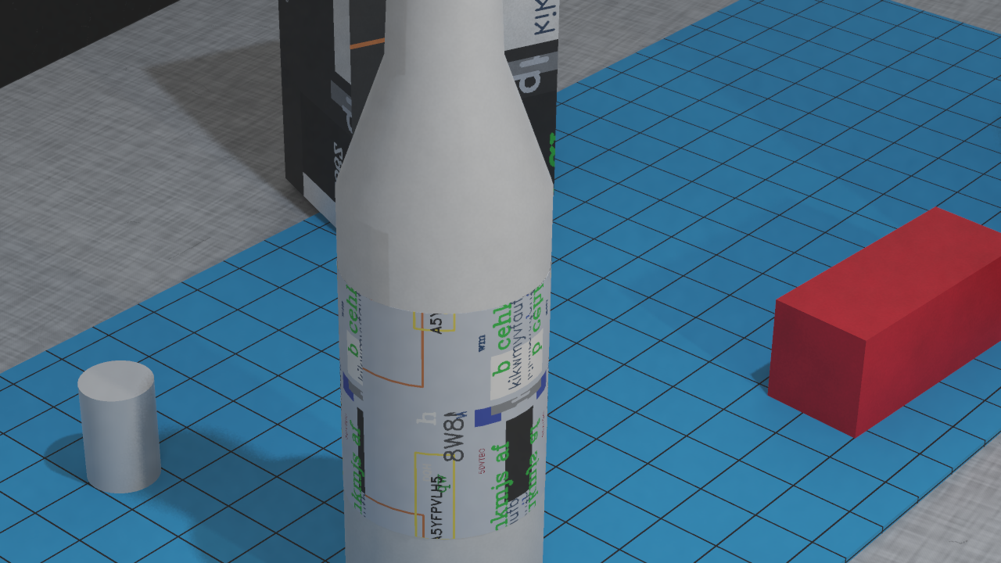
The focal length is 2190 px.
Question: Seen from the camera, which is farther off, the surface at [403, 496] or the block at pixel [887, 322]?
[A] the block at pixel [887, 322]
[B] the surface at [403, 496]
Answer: [A] the block at pixel [887, 322]

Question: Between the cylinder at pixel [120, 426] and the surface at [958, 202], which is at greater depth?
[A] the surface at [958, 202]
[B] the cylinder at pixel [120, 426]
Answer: [A] the surface at [958, 202]

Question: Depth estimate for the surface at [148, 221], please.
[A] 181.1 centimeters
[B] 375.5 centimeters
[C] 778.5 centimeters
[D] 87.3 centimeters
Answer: [D] 87.3 centimeters

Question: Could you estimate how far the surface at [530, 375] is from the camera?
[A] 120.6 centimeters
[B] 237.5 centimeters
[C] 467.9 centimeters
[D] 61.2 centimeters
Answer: [D] 61.2 centimeters

